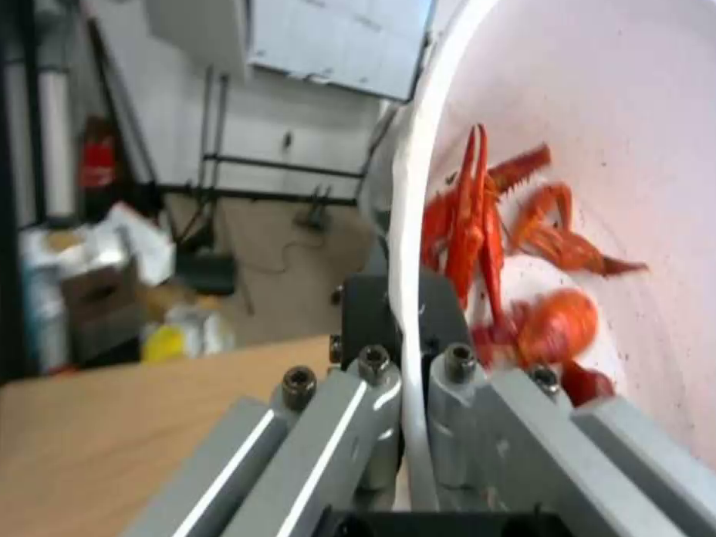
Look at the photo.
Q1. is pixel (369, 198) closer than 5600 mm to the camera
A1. Yes.

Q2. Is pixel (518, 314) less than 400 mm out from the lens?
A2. Yes.

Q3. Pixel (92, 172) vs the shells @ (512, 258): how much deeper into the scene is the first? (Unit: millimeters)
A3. 1865 mm.

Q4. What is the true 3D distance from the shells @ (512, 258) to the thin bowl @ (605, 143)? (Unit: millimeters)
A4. 69 mm.

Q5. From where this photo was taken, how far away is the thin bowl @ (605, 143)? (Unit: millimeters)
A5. 208 mm.

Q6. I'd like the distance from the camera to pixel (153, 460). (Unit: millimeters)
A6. 500 mm.

